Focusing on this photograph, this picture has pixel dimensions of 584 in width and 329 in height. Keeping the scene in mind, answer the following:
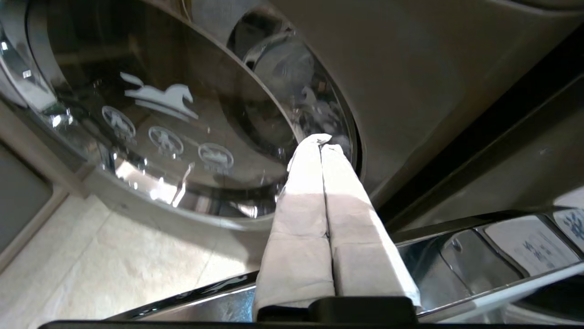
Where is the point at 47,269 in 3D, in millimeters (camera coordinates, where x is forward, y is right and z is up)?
(841, -680, -284)

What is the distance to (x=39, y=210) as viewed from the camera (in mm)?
903

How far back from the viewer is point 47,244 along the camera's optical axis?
871 millimetres

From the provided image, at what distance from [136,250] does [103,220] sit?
14.2 centimetres

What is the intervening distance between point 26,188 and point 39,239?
0.500ft

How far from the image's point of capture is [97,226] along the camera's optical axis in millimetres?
911

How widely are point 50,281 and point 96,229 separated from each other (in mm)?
166

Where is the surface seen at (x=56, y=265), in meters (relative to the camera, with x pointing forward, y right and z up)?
(0.849, -0.660, -0.277)

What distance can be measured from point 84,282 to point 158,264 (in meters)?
0.196

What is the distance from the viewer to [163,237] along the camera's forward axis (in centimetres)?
92.1

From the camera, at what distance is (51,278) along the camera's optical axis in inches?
32.74

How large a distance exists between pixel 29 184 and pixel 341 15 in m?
1.022

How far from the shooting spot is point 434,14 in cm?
20.3

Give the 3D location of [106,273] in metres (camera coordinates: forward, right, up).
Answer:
(0.855, -0.523, -0.302)

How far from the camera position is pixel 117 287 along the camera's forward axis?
844 mm

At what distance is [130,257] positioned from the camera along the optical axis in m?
0.882

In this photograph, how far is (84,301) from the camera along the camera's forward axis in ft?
2.682

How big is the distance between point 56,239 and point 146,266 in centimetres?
27.4
